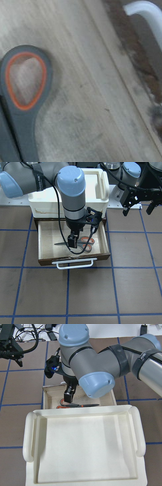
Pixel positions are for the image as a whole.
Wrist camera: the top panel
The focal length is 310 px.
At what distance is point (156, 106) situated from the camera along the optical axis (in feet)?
0.64

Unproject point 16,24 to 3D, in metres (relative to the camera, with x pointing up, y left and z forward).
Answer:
(0.042, 0.049, 0.229)

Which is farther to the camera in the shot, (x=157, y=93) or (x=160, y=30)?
(x=160, y=30)

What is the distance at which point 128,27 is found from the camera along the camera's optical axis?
7.13 inches

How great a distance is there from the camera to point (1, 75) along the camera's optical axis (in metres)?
0.23

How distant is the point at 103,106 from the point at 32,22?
0.283 feet

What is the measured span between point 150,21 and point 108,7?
5.3 centimetres

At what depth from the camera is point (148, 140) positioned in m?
0.23

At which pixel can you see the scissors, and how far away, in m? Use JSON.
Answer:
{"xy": [3, 102], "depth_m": 0.229}

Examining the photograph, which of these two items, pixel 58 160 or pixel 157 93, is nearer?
pixel 157 93

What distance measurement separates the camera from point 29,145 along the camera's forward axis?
234 mm

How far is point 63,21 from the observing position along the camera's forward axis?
238 millimetres

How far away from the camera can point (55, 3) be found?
0.23 metres

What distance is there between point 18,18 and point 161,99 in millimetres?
117

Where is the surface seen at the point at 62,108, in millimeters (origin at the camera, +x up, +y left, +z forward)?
(-21, 14, 242)

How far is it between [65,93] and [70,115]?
0.02 m

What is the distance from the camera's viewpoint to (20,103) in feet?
0.77

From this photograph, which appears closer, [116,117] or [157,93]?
[157,93]
